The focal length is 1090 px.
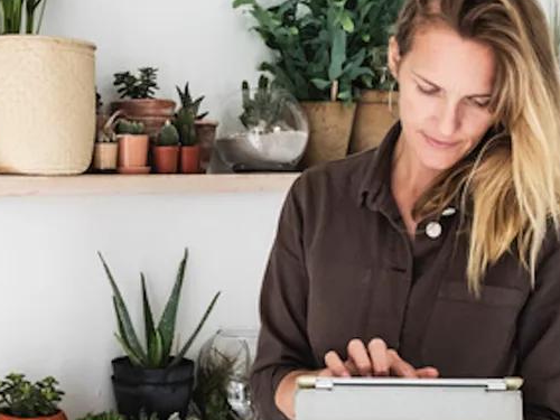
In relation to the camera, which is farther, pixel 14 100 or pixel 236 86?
pixel 236 86

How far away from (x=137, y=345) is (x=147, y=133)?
452mm

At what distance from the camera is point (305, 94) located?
2.65 meters

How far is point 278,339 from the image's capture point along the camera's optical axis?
166cm

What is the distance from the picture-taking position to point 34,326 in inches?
88.1

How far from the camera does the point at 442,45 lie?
4.81 ft

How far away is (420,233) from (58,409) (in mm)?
929

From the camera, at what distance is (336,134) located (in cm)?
262

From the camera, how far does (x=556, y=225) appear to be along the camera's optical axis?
5.01ft

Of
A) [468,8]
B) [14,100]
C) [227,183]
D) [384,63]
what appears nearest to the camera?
[468,8]

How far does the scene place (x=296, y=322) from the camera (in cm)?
166

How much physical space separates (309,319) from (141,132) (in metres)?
0.73

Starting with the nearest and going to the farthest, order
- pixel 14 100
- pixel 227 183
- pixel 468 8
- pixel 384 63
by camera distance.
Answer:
pixel 468 8, pixel 14 100, pixel 227 183, pixel 384 63

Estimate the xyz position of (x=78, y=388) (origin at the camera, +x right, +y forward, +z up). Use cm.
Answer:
(-43, 233, -38)

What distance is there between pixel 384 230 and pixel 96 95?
0.79m

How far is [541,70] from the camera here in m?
1.47

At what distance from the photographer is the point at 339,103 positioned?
260 centimetres

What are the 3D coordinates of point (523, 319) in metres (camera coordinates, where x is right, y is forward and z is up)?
(0.33, 1.55, -0.15)

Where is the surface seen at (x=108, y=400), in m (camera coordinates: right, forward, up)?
(-0.38, 2.39, -0.42)

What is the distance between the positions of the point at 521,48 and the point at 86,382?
1.30 metres

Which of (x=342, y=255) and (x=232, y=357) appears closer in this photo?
(x=342, y=255)

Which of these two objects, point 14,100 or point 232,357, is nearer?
point 14,100

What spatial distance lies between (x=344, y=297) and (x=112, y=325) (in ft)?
3.05
